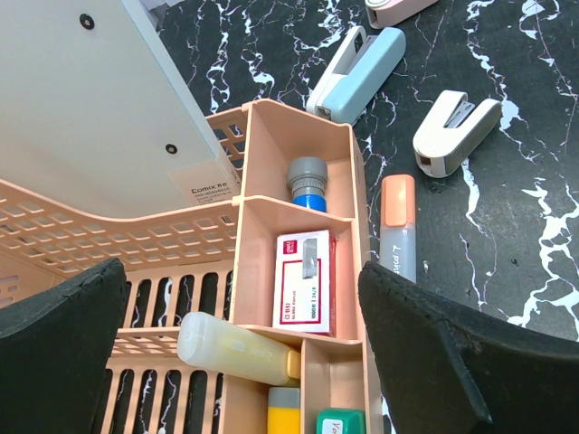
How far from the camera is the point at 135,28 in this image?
0.639 feet

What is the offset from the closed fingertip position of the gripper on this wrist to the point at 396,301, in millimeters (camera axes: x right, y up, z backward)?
(50, -6, 29)

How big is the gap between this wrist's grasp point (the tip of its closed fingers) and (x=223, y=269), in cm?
18.2

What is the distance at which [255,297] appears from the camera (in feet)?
0.785

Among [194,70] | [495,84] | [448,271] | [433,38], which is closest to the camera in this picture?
[448,271]

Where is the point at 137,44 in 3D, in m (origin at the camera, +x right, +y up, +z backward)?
(-0.081, 0.092, -0.201)

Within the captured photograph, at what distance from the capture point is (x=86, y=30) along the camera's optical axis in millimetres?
195

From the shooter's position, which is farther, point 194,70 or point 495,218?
point 194,70

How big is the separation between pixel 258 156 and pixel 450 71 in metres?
0.187

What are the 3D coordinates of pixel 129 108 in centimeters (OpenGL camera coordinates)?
(-9.7, 6.6, -22.8)

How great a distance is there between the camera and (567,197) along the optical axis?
0.264 meters

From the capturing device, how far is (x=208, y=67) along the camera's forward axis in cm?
47.8

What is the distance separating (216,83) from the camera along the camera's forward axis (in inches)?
17.93

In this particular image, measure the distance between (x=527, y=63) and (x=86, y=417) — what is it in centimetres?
36.6

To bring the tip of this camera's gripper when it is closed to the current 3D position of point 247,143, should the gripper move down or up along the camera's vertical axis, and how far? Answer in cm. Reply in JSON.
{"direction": "up", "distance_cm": 6.9}

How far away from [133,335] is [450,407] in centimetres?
20.0

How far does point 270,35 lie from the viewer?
0.460 metres

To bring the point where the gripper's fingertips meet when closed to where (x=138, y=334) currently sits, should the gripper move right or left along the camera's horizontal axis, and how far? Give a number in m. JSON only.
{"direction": "left", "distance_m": 0.074}

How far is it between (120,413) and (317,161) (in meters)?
0.257

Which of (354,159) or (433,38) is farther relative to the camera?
(433,38)

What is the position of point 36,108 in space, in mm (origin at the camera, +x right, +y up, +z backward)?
(-160, 69, -231)

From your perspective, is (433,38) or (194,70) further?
(194,70)

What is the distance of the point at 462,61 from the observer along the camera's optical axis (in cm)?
34.2

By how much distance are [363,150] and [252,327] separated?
193 mm

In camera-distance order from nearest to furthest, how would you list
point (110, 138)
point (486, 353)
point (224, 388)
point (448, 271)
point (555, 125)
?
point (486, 353) < point (224, 388) < point (110, 138) < point (448, 271) < point (555, 125)

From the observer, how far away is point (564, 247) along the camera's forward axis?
0.252 metres

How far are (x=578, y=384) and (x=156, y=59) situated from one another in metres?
0.215
